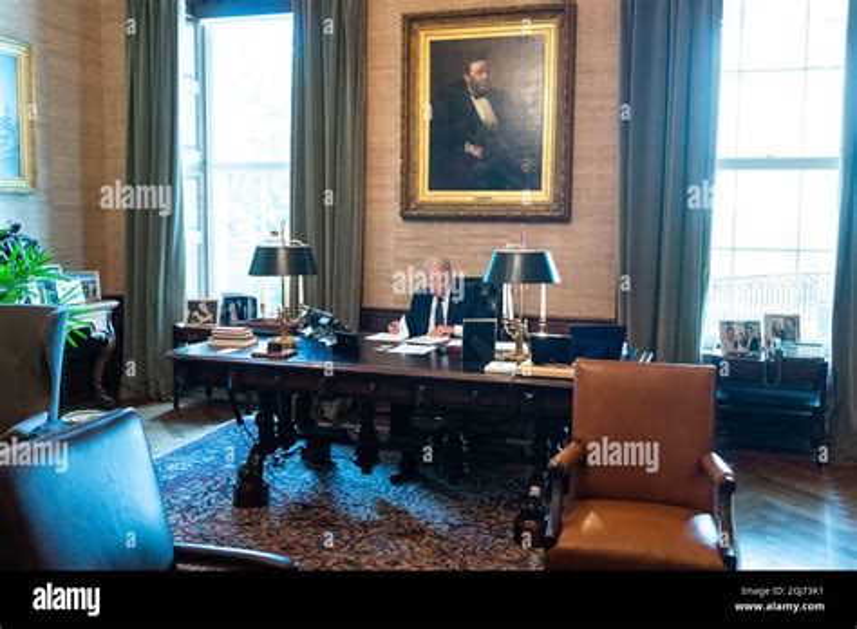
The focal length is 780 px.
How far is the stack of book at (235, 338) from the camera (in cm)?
409.8
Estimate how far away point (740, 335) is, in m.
4.910
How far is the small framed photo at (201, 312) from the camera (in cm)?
612.5
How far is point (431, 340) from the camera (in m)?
4.242
